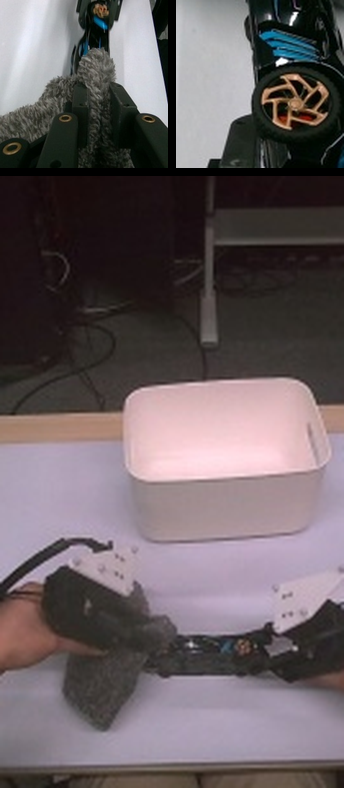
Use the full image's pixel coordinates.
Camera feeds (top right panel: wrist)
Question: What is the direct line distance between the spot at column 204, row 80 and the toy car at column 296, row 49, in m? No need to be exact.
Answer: 0.10 m

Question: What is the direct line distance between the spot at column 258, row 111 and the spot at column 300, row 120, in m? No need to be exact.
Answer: 0.01 m

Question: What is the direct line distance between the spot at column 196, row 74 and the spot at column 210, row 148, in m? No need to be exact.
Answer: 0.04 m

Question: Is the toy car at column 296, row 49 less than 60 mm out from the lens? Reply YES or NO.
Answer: NO

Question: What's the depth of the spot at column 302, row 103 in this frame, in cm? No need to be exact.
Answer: 7 cm

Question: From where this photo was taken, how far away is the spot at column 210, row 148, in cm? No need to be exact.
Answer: 14 cm

